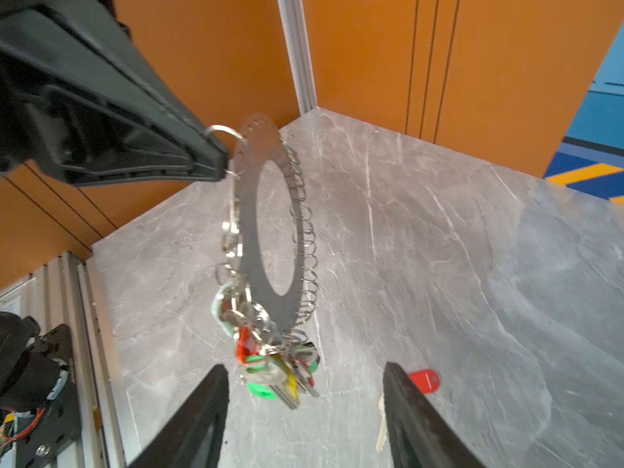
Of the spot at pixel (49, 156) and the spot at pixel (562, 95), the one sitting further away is the spot at pixel (562, 95).
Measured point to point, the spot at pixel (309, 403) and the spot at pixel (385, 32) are 63 centimetres apart.
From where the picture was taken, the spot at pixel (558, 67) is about 38 centimetres away.
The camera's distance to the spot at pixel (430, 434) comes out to 7 centimetres.
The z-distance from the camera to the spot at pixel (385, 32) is 53 centimetres.
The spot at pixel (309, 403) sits 32 centimetres from the camera.
